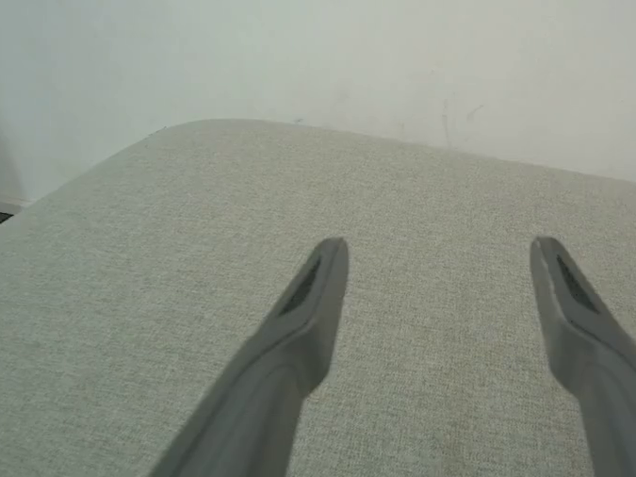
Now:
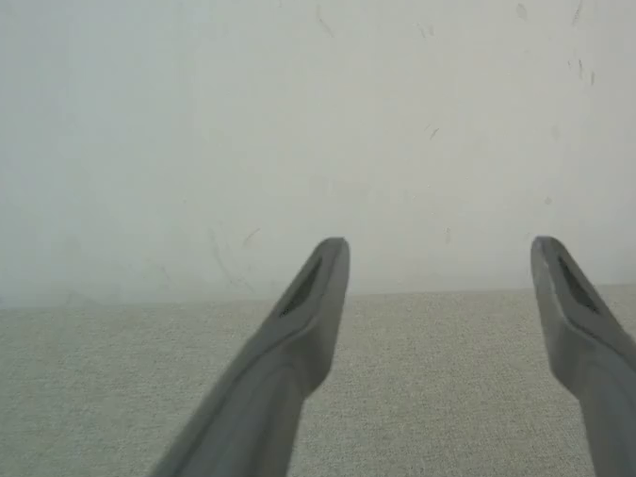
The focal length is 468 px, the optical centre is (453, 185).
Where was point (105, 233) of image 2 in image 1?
[368, 87]
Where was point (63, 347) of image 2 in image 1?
[360, 151]
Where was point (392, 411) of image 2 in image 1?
[614, 237]
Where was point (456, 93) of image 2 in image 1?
out of view
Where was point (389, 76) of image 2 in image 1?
out of view
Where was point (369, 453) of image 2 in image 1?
[600, 255]
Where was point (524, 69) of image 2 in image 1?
out of view
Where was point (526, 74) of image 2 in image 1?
out of view
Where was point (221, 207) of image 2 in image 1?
[459, 81]
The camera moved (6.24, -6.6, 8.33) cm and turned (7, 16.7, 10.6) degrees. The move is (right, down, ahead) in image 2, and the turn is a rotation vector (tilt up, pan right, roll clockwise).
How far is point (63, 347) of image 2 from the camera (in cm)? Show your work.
In image 1: (360, 151)
Lens distortion: too large to triangulate
Estimated depth: about 32.4 cm
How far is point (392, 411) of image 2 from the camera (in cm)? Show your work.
In image 1: (614, 237)
Lens distortion: small
With the camera's turn undone = (614, 237) rotated by (-7, -16.7, -10.6) degrees = (485, 274)
Parallax in y = 274 - 411 = -137 px
Pixels from centre = 274 - 185 = 89 px
Depth = (focal length * move down - pixels from centre * move ahead) / parallax = (468 * (-6.6) - 89 * 8.33) / (-137) = (-3088.8 - 741.37) / (-137) = -3830.17 / (-137) = 28.0 cm
